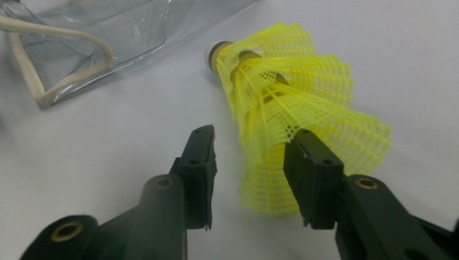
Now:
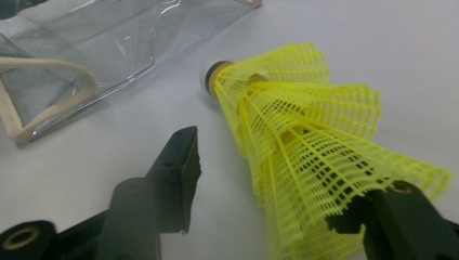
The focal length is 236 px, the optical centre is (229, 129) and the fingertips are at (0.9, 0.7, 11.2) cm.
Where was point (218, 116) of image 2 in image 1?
[218, 90]
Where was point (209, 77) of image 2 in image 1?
[212, 55]
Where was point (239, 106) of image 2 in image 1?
[234, 76]
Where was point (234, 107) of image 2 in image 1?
[228, 75]
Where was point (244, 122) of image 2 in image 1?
[237, 89]
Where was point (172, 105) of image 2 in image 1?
[178, 80]
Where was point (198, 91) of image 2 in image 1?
[202, 69]
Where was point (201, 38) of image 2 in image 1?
[209, 23]
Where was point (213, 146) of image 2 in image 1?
[213, 116]
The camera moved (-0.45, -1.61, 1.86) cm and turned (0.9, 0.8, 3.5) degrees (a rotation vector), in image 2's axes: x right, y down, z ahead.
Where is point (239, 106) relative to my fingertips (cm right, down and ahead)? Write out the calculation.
Match in image 1: (234, 76)
Lens distortion: small
Corrected for the turn = (234, 76) rotated by (-0.9, -0.8, -3.5) degrees = (228, 80)
Disparity in y = 80 − 106 = -26 px
Pixels from centre = 80 − 129 = -49 px
Depth = (focal length × move down − pixels from centre × move ahead) ÷ disparity = (236 × (-1.61) − (-49) × 1.86) ÷ (-26) = (-379.96 − (-91.14)) ÷ (-26) = -288.82 ÷ (-26) = 11.1 cm
Right of the camera = (x − centre x) × depth ÷ focal length = (239 − 229) × 11.1 ÷ 236 = 0.5 cm
Down from the camera = (y − centre y) × depth ÷ focal length = (106 − 129) × 11.1 ÷ 236 = -1.1 cm
From the fingertips = (right, down, depth) − fingertips = (0.5, -1.1, 11.1) − (0.9, 0.7, 11.2) = (-0.4, -1.8, -0.1) cm
Between the fingers? maybe
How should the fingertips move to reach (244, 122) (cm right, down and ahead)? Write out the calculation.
Match in image 1: (237, 89)
Lens distortion: small
Corrected for the turn = (237, 89) rotated by (-0.9, -0.8, -3.5) degrees = (231, 93)
Disparity in y = 93 − 122 = -29 px
Pixels from centre = 93 − 129 = -36 px
Depth = (focal length × move down − pixels from centre × move ahead) ÷ disparity = (236 × (-1.61) − (-36) × 1.86) ÷ (-29) = (-379.96 − (-66.96)) ÷ (-29) = -313 ÷ (-29) = 10.8 cm
Right of the camera = (x − centre x) × depth ÷ focal length = (244 − 229) × 10.8 ÷ 236 = 0.7 cm
Down from the camera = (y − centre y) × depth ÷ focal length = (122 − 129) × 10.8 ÷ 236 = -0.3 cm
From the fingertips = (right, down, depth) − fingertips = (0.7, -0.3, 10.8) − (0.9, 0.7, 11.2) = (-0.2, -1.0, -0.4) cm
Between the fingers? maybe
